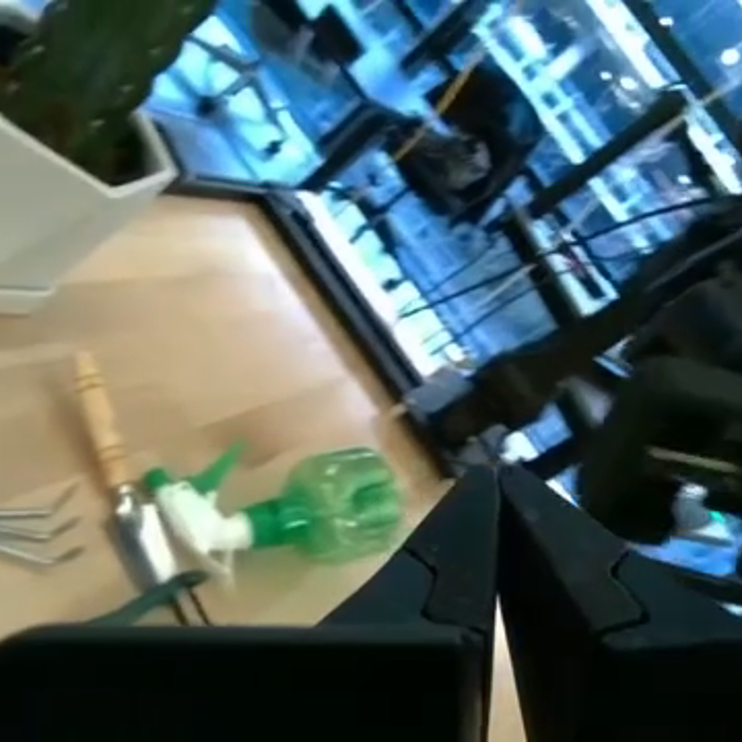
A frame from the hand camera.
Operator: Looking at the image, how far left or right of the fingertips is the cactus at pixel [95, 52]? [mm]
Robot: 187 left
